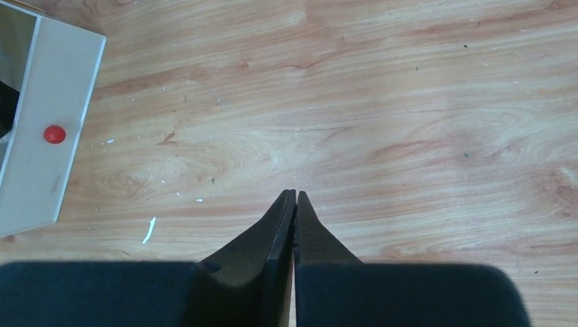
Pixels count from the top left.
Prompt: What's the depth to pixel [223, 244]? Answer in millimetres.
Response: 378

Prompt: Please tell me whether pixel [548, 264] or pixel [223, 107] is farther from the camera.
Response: pixel [223, 107]

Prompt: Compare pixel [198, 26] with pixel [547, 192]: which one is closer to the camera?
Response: pixel [547, 192]

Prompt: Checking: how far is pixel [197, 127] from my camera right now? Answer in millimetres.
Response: 378

